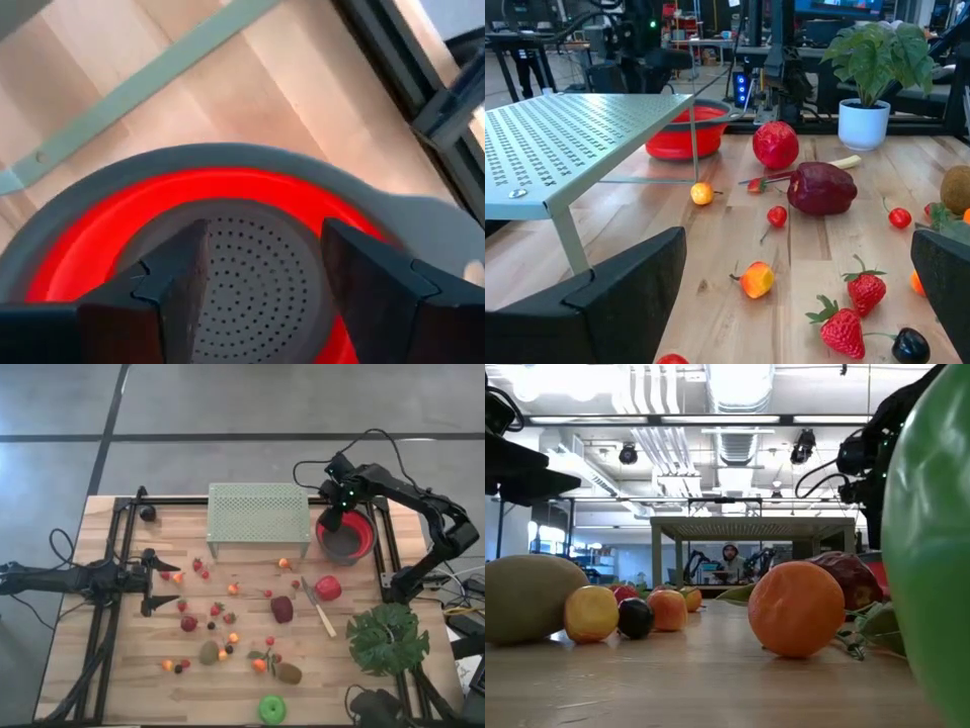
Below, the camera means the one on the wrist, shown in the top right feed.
(1) What's the minimum gripper opening that fits around the dark maroon fruit located at (x=823, y=189), in mm? Digits only.
Solution: 88
(2) Estimate depth: the dark maroon fruit located at (x=823, y=189). (in mm) Digits only.
Solution: 417
